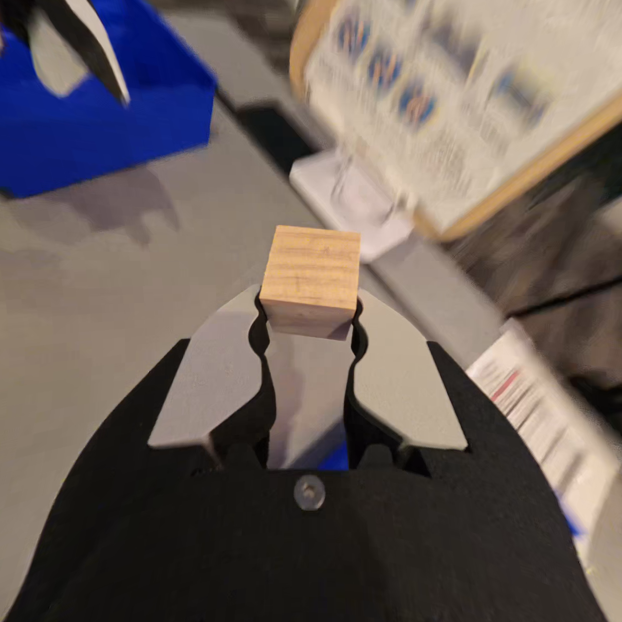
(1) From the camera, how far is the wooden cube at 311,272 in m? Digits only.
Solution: 0.11
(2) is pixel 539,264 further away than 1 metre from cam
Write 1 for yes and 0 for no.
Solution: 1
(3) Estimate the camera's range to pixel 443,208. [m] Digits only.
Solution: 0.31
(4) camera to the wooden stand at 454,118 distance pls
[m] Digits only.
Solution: 0.28
